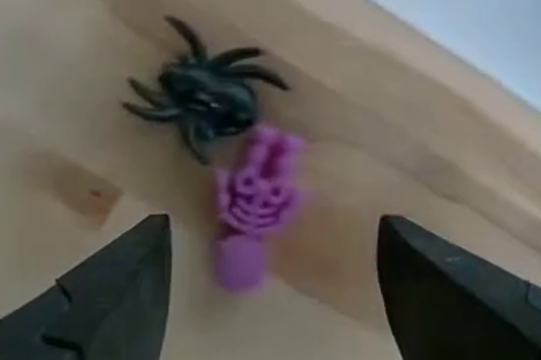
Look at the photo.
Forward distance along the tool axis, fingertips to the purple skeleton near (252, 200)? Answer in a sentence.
The remaining forward travel before the fingers are even with the purple skeleton near (252, 200) is 6 millimeters.
